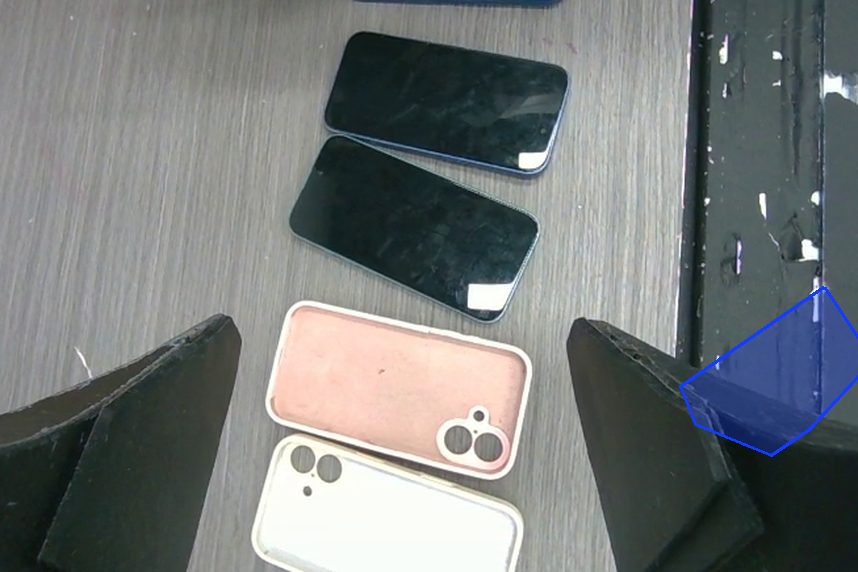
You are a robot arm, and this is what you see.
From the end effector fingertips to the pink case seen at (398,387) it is 19.7 centimetres.
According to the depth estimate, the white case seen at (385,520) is 32.8 centimetres from the camera.
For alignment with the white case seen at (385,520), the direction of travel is left.
